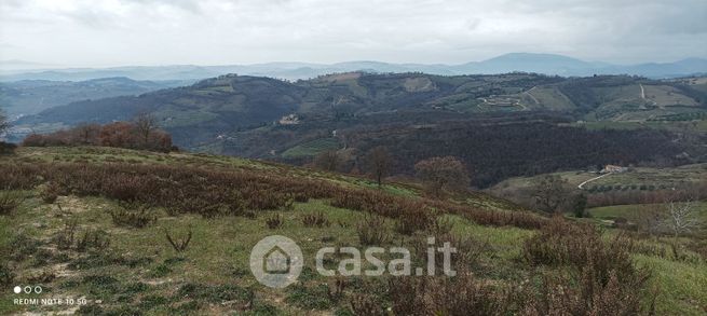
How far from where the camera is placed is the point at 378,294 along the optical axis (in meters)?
7.81

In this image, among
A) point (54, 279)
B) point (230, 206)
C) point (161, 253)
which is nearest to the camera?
point (54, 279)

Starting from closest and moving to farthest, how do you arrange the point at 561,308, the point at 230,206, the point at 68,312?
the point at 561,308 → the point at 68,312 → the point at 230,206

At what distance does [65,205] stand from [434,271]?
12574 mm

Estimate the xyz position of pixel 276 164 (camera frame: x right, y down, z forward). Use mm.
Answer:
(-10193, 861, 60000)

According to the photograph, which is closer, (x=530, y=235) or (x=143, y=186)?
(x=530, y=235)

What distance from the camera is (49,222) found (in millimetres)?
12727

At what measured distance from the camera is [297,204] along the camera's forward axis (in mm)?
17422

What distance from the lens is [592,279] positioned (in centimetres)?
663

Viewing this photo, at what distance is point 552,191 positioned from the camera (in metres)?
77.3

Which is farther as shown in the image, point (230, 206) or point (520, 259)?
point (230, 206)

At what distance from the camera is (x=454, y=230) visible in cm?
1377

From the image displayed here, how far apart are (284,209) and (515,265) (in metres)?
8.67

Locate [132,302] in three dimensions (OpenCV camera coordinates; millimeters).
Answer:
(-3733, 2440, 7609)

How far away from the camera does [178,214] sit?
47.4 ft

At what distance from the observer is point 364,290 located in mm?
8031

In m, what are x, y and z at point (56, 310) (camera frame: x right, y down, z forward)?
(-4.85, 2.49, 7.37)

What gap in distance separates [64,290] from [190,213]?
658 centimetres

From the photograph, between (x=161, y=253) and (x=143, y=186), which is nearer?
(x=161, y=253)

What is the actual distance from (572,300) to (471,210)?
1362cm

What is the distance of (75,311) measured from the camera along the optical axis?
7270 millimetres

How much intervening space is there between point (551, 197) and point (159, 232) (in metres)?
77.2

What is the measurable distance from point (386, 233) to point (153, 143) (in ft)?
195
